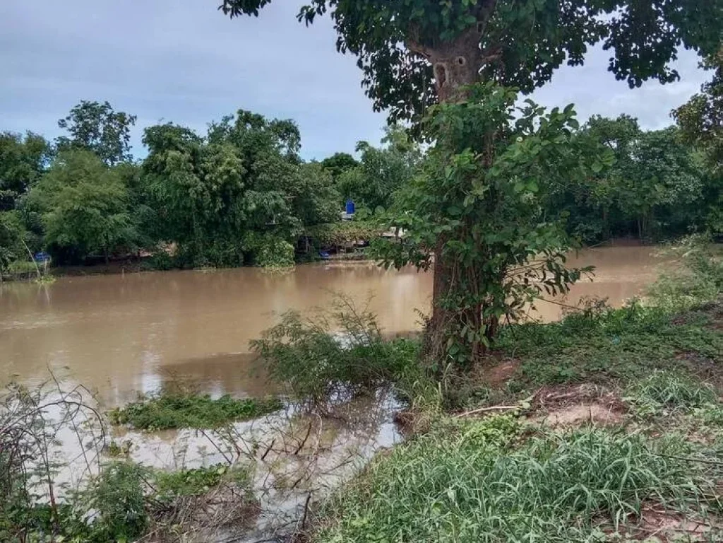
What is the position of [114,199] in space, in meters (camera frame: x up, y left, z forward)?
(2.58, 8.90, 20.47)

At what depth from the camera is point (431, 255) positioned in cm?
533

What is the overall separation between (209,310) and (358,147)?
1648 centimetres

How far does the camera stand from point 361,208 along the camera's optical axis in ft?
16.7

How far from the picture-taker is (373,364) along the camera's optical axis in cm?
593

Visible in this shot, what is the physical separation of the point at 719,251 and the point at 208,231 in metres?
17.2

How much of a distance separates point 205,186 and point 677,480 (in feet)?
66.0

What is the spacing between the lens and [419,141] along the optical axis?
6.63m

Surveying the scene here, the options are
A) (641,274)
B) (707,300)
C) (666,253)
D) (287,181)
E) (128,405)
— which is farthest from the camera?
(287,181)

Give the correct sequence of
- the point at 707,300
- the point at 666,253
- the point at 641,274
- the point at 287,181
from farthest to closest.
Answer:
the point at 287,181 > the point at 641,274 > the point at 666,253 > the point at 707,300

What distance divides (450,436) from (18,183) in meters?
24.5

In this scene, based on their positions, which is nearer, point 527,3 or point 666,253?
point 527,3

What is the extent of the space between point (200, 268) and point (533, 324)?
60.5ft

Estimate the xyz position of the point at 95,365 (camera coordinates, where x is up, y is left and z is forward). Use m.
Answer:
(-1.35, 3.85, 8.23)

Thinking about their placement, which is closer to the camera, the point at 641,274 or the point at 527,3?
the point at 527,3

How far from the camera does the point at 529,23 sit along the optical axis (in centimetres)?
503

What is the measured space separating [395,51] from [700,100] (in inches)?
233

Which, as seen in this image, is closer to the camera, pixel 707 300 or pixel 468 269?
pixel 468 269

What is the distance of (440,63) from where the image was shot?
5.45 metres

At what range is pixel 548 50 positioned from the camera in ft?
22.2

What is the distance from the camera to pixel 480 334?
16.4 feet

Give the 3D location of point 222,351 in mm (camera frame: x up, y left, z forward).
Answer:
(-1244, 2174, 8914)

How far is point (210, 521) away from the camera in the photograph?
3328 mm
